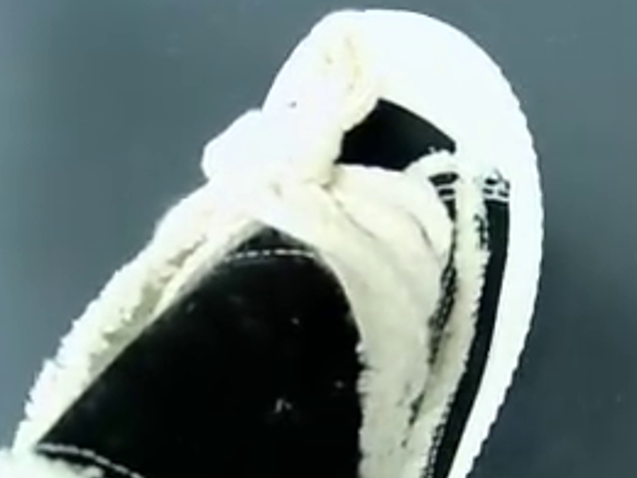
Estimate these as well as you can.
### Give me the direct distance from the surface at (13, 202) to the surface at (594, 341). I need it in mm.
The actual distance between the surface at (13, 202) and the surface at (594, 341) is close to 343 millimetres.

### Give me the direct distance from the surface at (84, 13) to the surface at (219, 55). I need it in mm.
The actual distance between the surface at (84, 13) and the surface at (219, 55) is close to 139 millimetres.

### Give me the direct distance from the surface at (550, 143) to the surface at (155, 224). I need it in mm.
The actual distance between the surface at (550, 143) and the surface at (155, 224) is close to 195 millimetres.

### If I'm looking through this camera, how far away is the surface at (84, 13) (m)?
The z-distance from the camera to the surface at (84, 13) is 0.320 metres.

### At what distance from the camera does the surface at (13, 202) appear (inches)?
From where the picture was taken, the surface at (13, 202) is about 11.8 inches away.

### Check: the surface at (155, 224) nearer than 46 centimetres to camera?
yes

